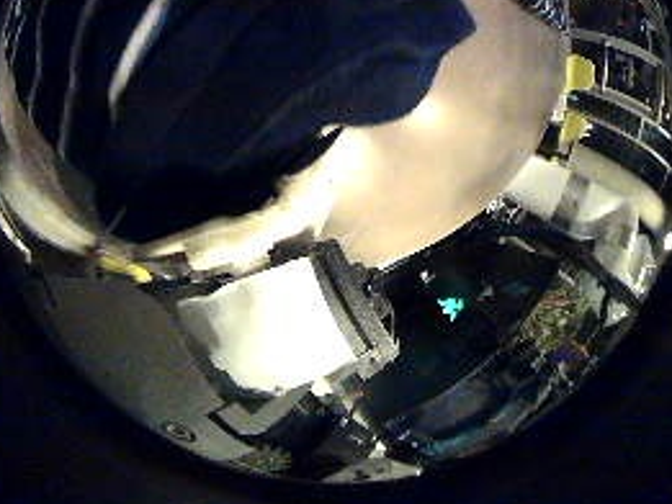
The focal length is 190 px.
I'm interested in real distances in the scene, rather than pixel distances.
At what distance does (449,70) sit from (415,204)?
0.073 meters

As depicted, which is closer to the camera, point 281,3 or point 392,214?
point 281,3

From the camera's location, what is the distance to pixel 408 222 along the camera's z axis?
0.116 meters

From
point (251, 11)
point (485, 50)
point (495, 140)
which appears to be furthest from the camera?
point (495, 140)

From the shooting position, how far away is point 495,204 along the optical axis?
0.316 metres

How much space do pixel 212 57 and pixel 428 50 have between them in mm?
78

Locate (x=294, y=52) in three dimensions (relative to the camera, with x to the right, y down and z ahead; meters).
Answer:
(-0.012, -0.050, 0.032)

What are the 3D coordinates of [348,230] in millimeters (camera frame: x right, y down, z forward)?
(6, -11, 100)

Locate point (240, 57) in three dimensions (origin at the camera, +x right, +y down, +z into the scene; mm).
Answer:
(-27, -45, 29)

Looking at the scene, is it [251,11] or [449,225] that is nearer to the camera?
[251,11]

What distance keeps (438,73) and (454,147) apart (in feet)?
0.147

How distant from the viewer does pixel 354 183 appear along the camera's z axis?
0.263ft

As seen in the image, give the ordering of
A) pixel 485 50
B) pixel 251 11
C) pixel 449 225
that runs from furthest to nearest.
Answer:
pixel 449 225, pixel 485 50, pixel 251 11

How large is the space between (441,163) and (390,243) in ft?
0.184

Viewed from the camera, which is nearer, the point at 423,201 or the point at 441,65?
the point at 441,65

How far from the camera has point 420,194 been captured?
103 mm

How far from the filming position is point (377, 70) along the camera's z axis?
43mm

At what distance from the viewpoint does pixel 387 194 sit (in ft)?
0.303

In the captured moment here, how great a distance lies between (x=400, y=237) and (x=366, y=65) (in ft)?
0.334

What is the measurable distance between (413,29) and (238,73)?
63 millimetres

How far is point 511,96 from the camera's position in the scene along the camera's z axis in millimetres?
76

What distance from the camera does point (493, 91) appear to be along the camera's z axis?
67 mm

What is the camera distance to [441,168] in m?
0.095
